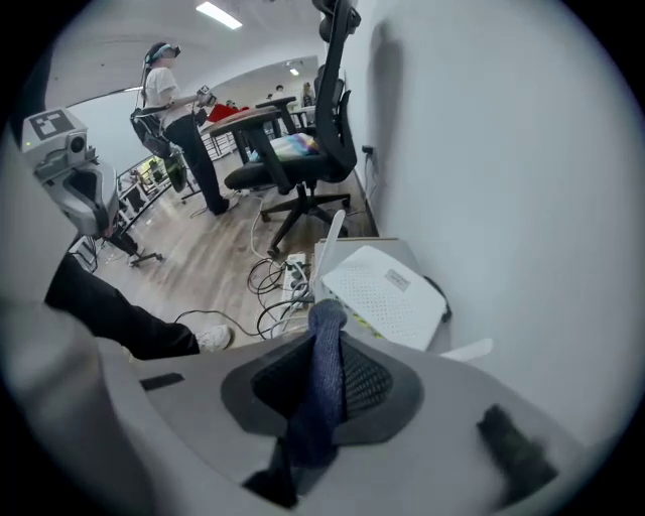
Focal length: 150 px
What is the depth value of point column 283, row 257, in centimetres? 85 cm.
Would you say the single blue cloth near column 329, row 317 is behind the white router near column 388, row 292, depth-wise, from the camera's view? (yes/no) No.
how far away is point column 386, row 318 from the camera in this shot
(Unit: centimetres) 19 cm.
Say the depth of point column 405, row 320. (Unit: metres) 0.19 m.
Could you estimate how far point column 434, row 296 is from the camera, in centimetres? 21 cm.
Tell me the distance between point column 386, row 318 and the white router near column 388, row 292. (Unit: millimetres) 40 mm.
